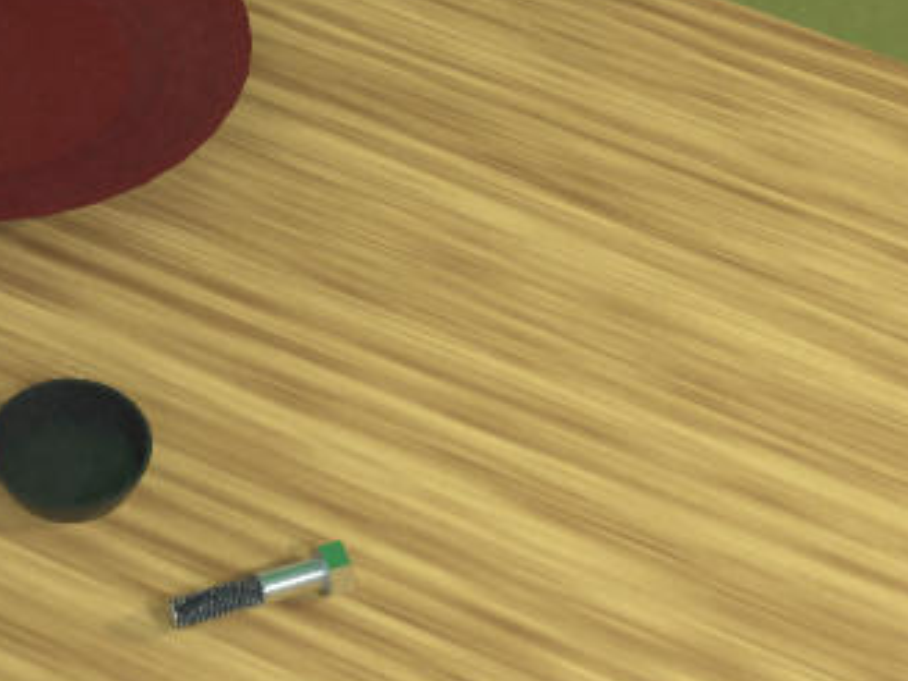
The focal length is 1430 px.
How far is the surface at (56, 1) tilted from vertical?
90°.
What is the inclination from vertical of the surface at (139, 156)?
64°.
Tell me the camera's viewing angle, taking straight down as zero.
43°.
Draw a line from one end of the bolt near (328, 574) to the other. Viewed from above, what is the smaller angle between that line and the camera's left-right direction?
26°.
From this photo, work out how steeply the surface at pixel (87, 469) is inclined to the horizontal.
0°.
